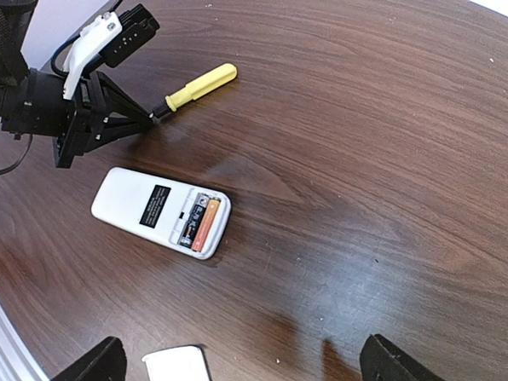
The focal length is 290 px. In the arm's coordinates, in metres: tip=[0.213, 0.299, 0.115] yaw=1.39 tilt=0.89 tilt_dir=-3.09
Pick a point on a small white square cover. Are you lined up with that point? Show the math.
Small white square cover: at (177, 370)
Going straight down, the gripper lands at: (284, 343)
Gap right in the image ≈ -0.079 m
Gap up in the image ≈ -0.023 m
Image right, in the arm's axes = (cos(yaw), sin(yaw)) = (cos(1.39), sin(1.39)) = (0.180, 0.984)
Image up, in the arm's axes = (-sin(yaw), cos(yaw)) = (-0.984, 0.180)
Move = gap right · image right + gap up · image up = -0.079 · (0.180, 0.984) + (-0.023) · (-0.984, 0.180) = (0.008, -0.082) m
Target = tip + move = (0.213, 0.299) + (0.008, -0.082) = (0.221, 0.217) m
Length of the move = √(0.008² + (-0.082)²) = 0.082 m
Lined up (within 0.02 m)? 0.082 ≥ 0.02, so no
